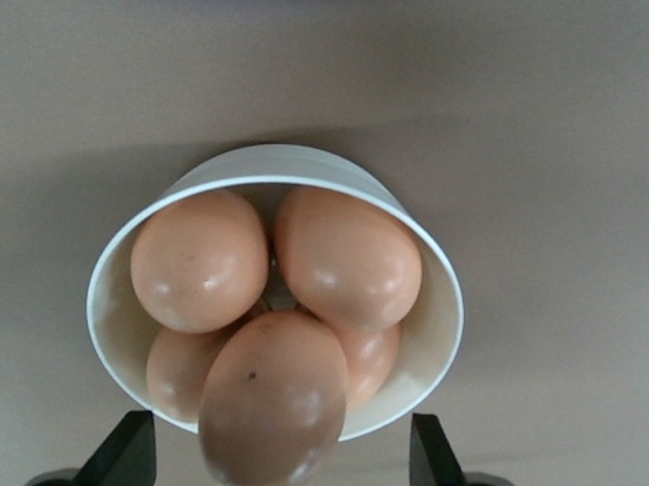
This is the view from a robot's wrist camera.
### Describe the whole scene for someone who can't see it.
A round white container holding several smooth brown eggs sits on a plain greyish surface. The egg nearest the bottom of the view overlaps the container's rim, and others are partly hidden underneath. Two dark gripper fingers show at the bottom edge.

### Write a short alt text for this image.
Brown eggs piled in a round white container, seen from above between two dark gripper fingers.

### Using the camera on my hand, how far up or down is the point near [272, 404] from where I point, in m? Count up as positive.
+0.018

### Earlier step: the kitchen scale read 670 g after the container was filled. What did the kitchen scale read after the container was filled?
670 g

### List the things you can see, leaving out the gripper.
brown eggs, white round container, plain greyish surface

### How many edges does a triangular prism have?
nine

